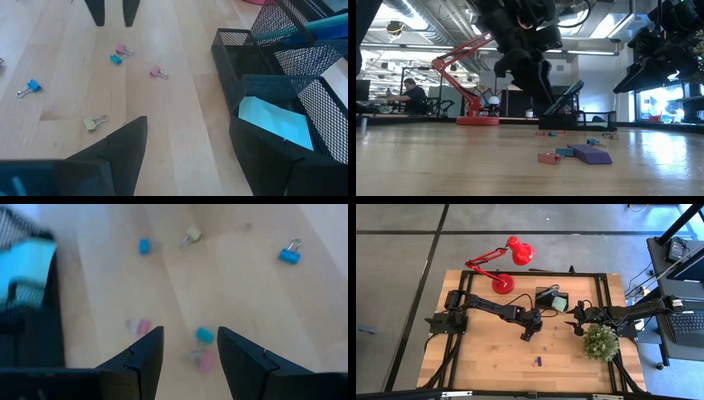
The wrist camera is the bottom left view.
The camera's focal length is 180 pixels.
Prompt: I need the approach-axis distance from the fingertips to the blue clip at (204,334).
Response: Approximately 4.3 cm.

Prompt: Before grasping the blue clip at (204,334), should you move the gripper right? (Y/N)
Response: Y.

